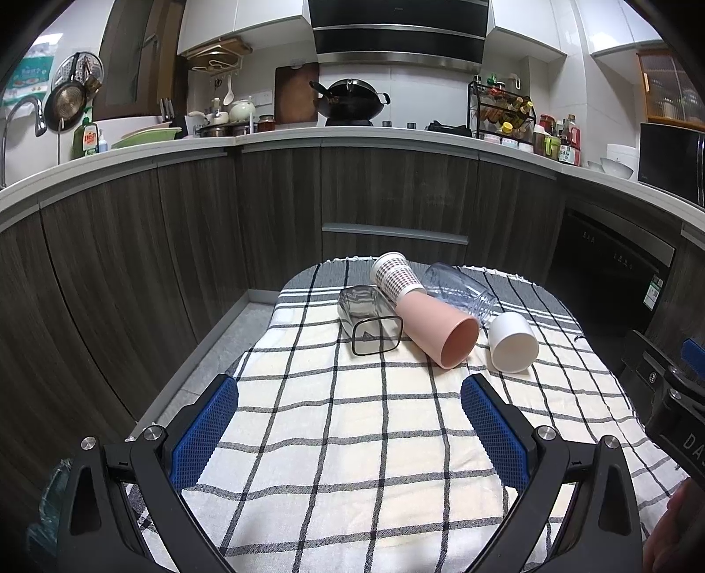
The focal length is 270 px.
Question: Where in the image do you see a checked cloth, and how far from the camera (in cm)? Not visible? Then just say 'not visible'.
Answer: (352, 440), 23.9 cm

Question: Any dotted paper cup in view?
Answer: Yes.

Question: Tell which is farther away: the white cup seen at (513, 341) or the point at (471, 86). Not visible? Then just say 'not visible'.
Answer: The point at (471, 86).

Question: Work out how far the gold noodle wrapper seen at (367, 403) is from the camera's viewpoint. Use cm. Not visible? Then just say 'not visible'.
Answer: not visible

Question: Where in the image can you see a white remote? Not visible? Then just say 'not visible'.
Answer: not visible

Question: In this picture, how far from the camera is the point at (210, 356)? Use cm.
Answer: 100.2 cm.

